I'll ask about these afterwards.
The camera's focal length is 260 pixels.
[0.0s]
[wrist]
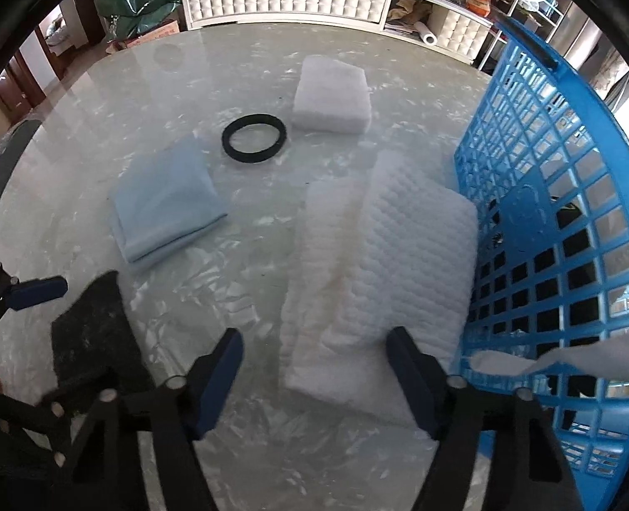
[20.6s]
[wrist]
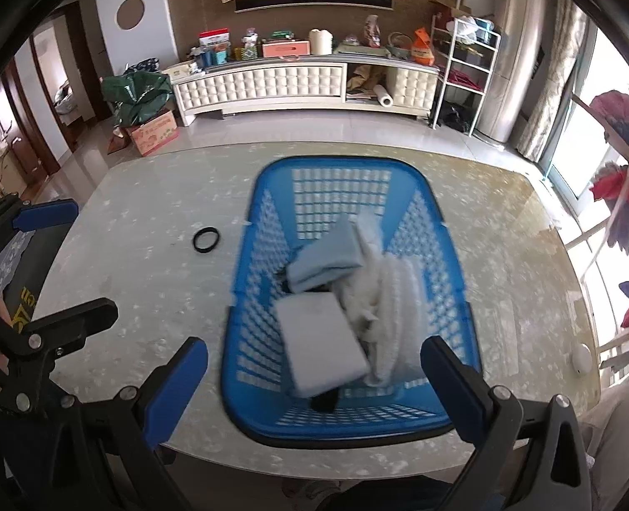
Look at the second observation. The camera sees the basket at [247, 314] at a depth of 0.180 m.
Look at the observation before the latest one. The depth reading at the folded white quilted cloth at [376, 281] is 0.090 m.
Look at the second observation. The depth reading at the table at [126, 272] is 0.346 m.
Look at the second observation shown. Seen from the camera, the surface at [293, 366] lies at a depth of 0.182 m.
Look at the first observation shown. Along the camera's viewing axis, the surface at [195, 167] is 0.153 m out.
